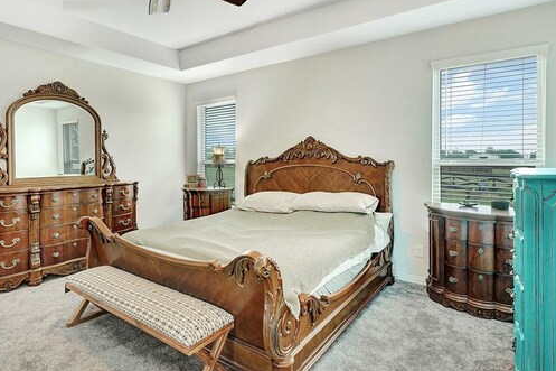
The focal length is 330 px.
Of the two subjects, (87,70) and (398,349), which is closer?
(398,349)

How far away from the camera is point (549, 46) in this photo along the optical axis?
2923 mm

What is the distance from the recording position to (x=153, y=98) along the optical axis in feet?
16.4

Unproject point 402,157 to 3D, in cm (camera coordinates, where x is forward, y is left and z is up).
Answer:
(359, -130, 29)

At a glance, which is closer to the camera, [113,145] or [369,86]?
[369,86]

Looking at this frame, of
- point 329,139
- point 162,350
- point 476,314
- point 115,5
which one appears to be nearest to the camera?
point 162,350

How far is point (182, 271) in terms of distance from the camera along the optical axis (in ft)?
6.64

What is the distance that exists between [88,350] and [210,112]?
153 inches

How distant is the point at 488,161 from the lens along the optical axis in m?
3.21

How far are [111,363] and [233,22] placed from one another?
3483mm

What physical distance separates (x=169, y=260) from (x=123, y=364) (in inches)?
27.8

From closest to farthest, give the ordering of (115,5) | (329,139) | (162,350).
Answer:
(162,350) < (115,5) < (329,139)

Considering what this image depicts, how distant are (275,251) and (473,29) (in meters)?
2.83

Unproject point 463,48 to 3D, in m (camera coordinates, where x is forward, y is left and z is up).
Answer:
(3.27, -1.75, 1.29)

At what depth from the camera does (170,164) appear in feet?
17.4

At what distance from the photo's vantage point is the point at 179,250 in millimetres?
2222

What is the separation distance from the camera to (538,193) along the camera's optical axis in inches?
53.6

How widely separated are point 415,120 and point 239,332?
2.75m

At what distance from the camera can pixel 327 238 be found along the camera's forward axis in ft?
8.41

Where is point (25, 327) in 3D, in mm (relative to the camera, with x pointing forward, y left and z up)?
(2420, 1939, -1090)

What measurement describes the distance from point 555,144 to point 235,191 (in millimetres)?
3635

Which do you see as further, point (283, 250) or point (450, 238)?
point (450, 238)

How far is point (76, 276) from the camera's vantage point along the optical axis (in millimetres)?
2274
